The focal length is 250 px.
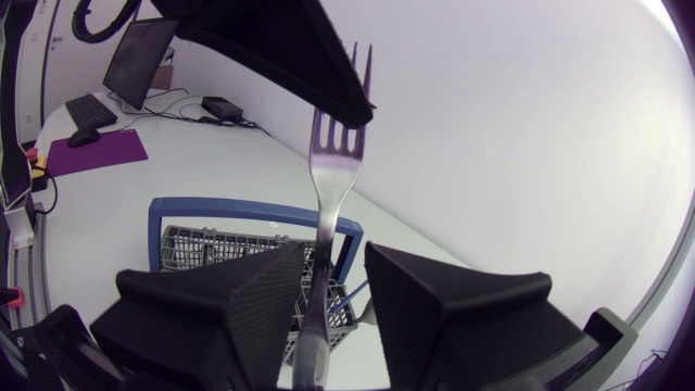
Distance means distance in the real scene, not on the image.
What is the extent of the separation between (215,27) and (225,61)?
56.75 inches

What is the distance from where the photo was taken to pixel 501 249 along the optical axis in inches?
23.90

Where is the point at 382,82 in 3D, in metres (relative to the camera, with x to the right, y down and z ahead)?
(0.145, -0.325, 0.737)

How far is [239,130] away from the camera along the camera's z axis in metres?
0.98

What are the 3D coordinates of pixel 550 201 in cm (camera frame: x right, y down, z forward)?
(60.3, 5.2, 50.6)

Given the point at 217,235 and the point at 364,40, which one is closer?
the point at 217,235

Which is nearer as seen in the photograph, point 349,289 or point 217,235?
point 217,235

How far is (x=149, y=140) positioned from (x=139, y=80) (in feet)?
0.93

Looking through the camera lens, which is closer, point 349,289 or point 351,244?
point 351,244

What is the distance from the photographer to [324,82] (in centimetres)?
8.6

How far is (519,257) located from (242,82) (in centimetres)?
139.1

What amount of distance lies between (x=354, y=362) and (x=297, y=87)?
1.236ft

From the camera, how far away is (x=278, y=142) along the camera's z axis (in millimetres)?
1009

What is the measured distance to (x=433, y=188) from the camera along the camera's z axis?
707 millimetres

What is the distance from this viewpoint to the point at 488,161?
60.3 centimetres

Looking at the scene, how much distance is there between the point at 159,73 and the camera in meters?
1.60

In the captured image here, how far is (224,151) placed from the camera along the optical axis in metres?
0.76

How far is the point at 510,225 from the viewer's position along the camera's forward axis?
1.916 ft

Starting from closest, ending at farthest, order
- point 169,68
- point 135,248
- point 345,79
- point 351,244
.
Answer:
point 345,79, point 351,244, point 135,248, point 169,68

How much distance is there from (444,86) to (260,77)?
82.0cm

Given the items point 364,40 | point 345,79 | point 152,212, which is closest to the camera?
point 345,79

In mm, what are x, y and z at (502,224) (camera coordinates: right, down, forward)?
(482, 120, 600)

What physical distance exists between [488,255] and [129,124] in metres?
1.31
